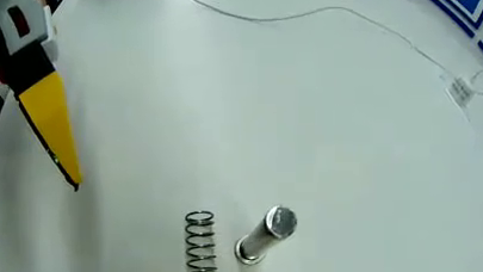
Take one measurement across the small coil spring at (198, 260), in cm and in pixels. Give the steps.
Real span ≈ 1.5 cm
Opposite edges: (186, 261), (215, 259)
Span in pixels = √((215 − 186)² + (261 − 259)²) = 29 px
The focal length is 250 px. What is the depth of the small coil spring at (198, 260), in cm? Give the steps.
Distance = focal length × real span ÷ span in pixels = 250 × 1.5 ÷ 29 = 12.9 cm
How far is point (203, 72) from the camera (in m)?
0.197
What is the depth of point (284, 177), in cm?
15.4
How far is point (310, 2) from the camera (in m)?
0.294
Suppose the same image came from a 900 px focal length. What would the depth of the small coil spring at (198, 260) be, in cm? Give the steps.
Distance = focal length × real span ÷ span in pixels = 900 × 1.5 ÷ 29 = 46.6 cm
